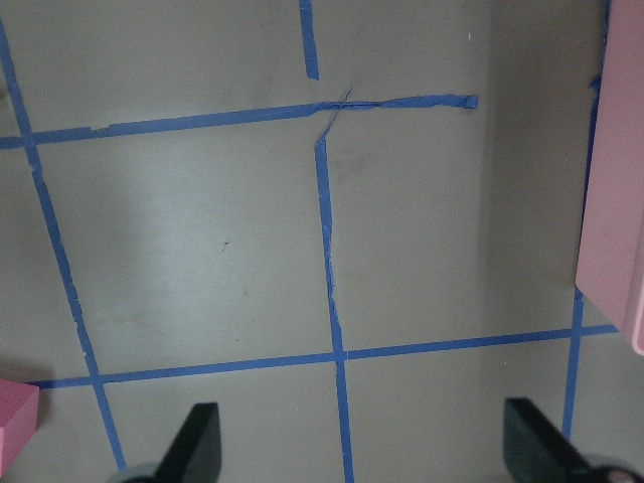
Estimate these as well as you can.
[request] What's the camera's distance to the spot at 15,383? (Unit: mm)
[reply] 458 mm
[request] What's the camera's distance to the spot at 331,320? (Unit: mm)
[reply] 451 mm
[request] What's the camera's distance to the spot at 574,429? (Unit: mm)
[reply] 501 mm
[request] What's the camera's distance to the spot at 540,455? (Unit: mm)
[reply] 120 mm
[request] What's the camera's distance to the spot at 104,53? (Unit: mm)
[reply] 371 mm
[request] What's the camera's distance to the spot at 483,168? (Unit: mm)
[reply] 410 mm
